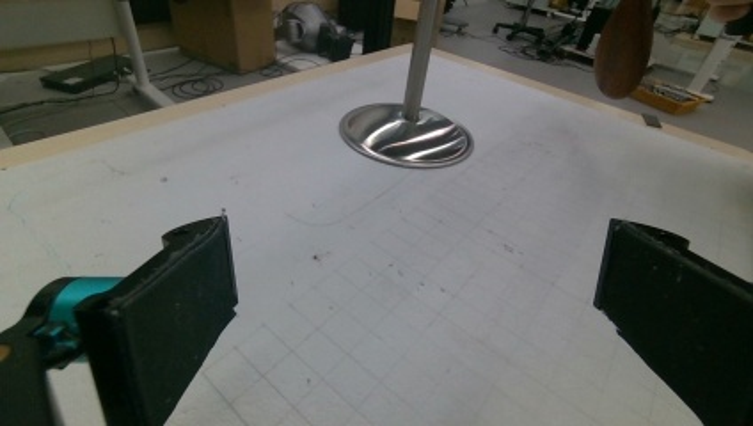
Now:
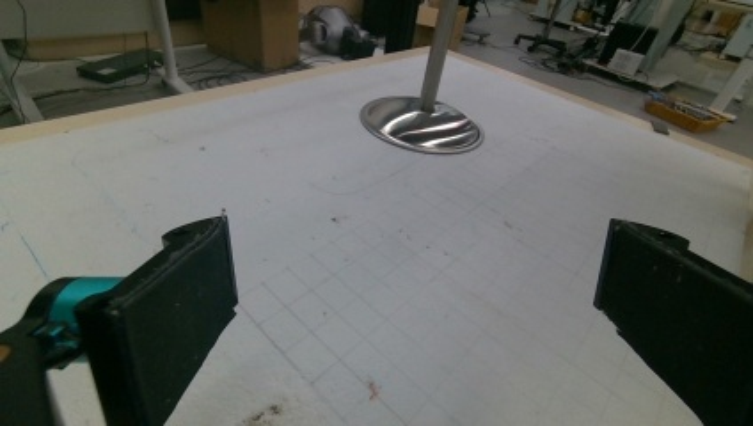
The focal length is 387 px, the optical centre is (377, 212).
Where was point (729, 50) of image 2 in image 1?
[702, 30]
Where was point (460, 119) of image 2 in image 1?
[447, 126]
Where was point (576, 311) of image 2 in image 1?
[591, 350]
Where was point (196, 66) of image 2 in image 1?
[168, 71]
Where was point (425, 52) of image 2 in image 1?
[406, 51]
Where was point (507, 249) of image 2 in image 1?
[509, 278]
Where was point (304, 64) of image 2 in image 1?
[281, 64]
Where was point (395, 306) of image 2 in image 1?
[389, 363]
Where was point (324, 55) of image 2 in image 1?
[301, 54]
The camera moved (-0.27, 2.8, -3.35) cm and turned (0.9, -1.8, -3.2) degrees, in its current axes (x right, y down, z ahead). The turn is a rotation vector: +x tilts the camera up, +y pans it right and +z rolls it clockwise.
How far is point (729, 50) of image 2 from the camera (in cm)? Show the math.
Match in image 1: (702, 30)
Lens distortion: small
With the camera's turn undone = (702, 30) rotated by (-0.9, 1.8, 3.2) degrees = (731, 52)
Disparity in x = 731 - 729 = 2 px, too small to triangulate
Depth by eye: about 321.5 cm
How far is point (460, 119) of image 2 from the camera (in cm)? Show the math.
Match in image 1: (447, 126)
Lens distortion: small
With the camera's turn undone = (447, 126) rotated by (-0.9, 1.8, 3.2) degrees = (464, 136)
Disparity in y = 136 - 119 = 17 px
Pixels from centre = 136 - 212 = -76 px
Depth = (focal length * move down - pixels from centre * move ahead) / disparity = (387 * 2.8 - (-76) * (-3.35)) / 17 = (1083.6 - 254.6) / 17 = 829 / 17 = 48.8 cm
